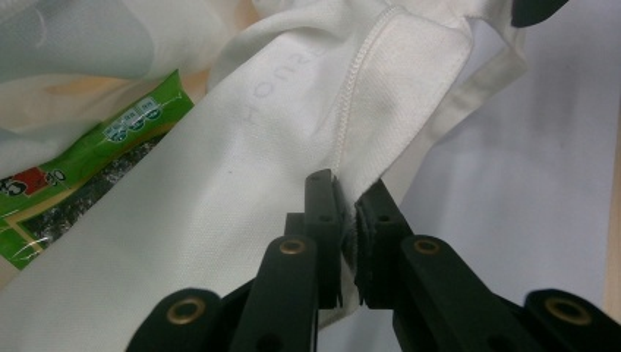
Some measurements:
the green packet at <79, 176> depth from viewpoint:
162 millimetres
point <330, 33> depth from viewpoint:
157 millimetres
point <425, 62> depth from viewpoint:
96 millimetres
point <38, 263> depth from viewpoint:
145 millimetres
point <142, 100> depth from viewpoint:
170 millimetres
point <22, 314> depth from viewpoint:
135 millimetres
